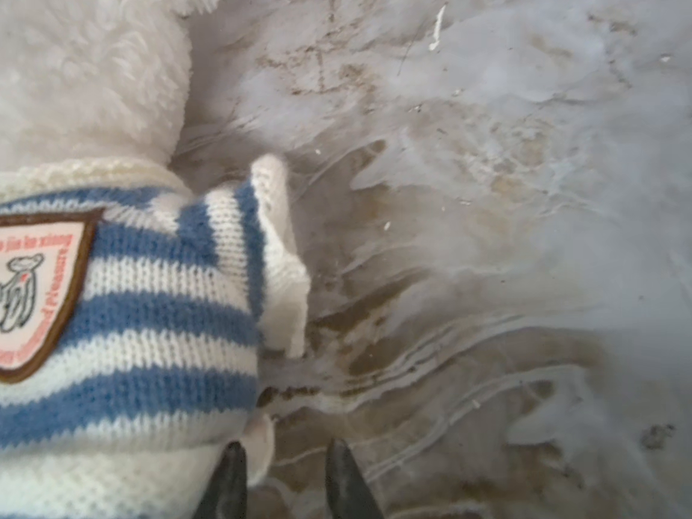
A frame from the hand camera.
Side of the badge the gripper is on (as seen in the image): right
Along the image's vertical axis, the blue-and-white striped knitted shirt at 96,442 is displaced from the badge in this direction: down.
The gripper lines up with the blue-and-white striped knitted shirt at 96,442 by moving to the left.
